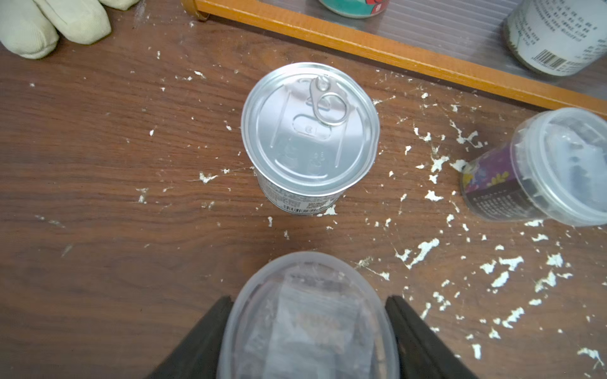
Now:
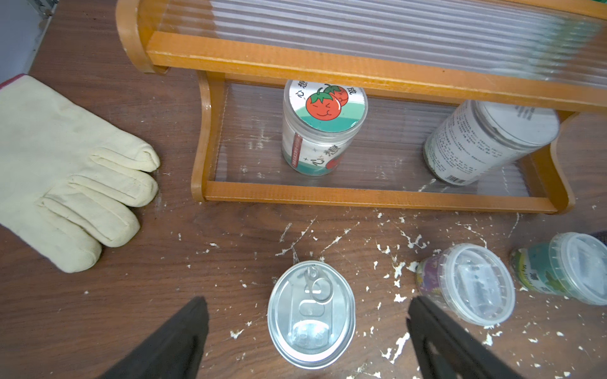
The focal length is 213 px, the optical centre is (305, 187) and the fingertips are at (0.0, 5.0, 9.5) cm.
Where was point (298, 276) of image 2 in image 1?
[299, 82]
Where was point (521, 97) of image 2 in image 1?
out of view
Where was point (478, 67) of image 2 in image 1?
out of view
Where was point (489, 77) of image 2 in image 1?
out of view
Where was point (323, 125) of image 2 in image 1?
out of view
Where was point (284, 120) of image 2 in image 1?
out of view
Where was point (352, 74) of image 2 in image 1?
out of view
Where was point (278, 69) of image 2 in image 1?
out of view
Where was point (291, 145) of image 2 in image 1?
out of view
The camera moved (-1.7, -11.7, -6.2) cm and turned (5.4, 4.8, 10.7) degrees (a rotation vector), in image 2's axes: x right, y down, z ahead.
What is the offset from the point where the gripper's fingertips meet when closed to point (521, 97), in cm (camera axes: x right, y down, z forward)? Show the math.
Same point in image 1: out of view, so can't triangulate
Estimated depth: about 16.1 cm
Right of the camera: about 16.4 cm
Down from the camera: about -6.4 cm
From the fingertips = (right, down, depth) - fingertips = (16.4, -6.4, 16.1) - (0.0, 5.0, 9.5) = (16.4, -11.4, 6.6) cm
Between the fingers? no
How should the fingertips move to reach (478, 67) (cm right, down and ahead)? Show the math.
Same point in image 1: out of view, so can't triangulate
Estimated depth: about 17.0 cm
Right of the camera: about 13.8 cm
Down from the camera: about -9.0 cm
From the fingertips = (right, down, depth) - fingertips = (13.8, -9.0, 17.0) - (0.0, 5.0, 9.5) = (13.8, -14.0, 7.5) cm
Between the fingers? no
